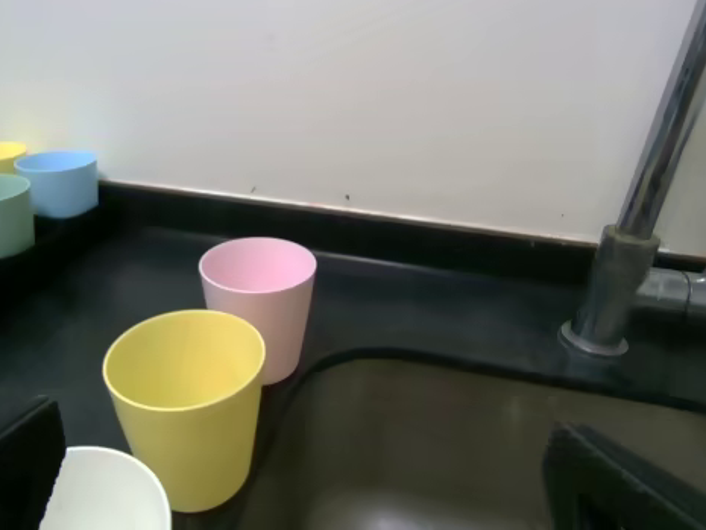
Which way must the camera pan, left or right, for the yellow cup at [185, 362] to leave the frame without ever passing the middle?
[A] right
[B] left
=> [A] right
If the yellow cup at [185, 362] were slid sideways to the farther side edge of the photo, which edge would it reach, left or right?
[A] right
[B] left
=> [A] right
